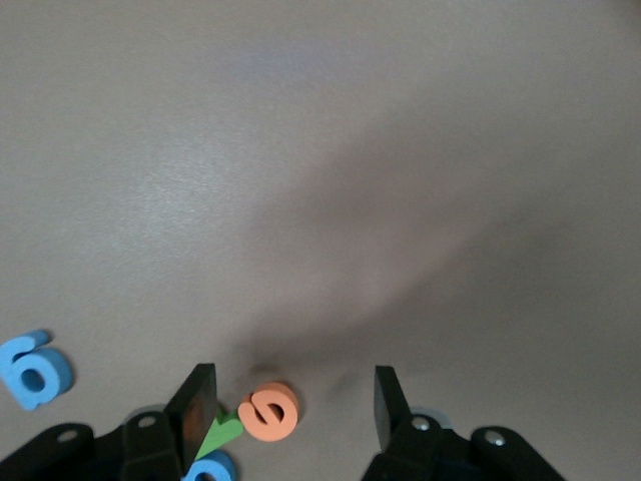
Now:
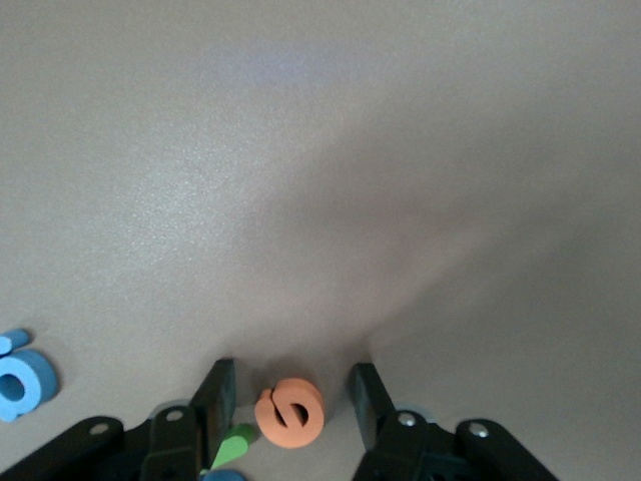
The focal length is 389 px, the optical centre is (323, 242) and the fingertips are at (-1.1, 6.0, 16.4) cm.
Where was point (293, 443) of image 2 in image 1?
[273, 436]
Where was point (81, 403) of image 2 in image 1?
[93, 396]
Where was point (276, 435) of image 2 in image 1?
[257, 430]
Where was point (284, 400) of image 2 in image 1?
[262, 401]
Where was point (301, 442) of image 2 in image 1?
[280, 435]
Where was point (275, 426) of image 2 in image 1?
[256, 423]
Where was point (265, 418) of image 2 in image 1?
[247, 416]
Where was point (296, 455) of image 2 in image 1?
[276, 445]
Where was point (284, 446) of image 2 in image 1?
[265, 439]
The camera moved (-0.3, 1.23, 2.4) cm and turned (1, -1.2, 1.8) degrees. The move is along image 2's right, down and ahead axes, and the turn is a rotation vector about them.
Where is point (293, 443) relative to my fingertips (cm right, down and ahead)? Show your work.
Same point in image 1: (273, 436)
Lens distortion: small
With the camera's turn undone = (273, 436) rotated by (-1, 1.2, -1.8) degrees = (287, 445)
Disparity in x = 287 - 293 = -6 px, too small to triangulate
Depth by eye: about 14.4 cm
Right of the camera = (x - centre x) * depth / focal length = (293 - 323) * 14.4 / 389 = -1.1 cm
Down from the camera = (y - centre y) * depth / focal length = (443 - 242) * 14.4 / 389 = 7.4 cm
From the fingertips = (right, down, depth) - fingertips = (-1.1, 7.4, 14.4) - (-1.1, 6.0, 16.4) = (0.0, 1.4, -2.0) cm
Between the fingers? maybe
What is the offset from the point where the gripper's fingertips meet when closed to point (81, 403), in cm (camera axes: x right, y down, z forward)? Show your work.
Same point in image 1: (93, 396)
Lens distortion: small
With the camera's turn undone = (93, 396) rotated by (-1, 1.2, -1.8) degrees = (107, 409)
Disparity in x = 107 - 81 = 26 px
Pixels from centre = 107 - 323 = -216 px
Depth = (focal length * move right - pixels from centre * move ahead) / disparity = (389 * (-0.3) - (-216) * 2.4) / 26 = (-116.7 - (-518.4)) / 26 = 401.7 / 26 = 15.4 cm
Right of the camera: about -9.7 cm
Down from the camera: about 6.5 cm
From the fingertips = (right, down, depth) - fingertips = (-9.7, 6.5, 15.4) - (-1.1, 6.0, 16.4) = (-8.6, 0.5, -1.0) cm
Between the fingers? no
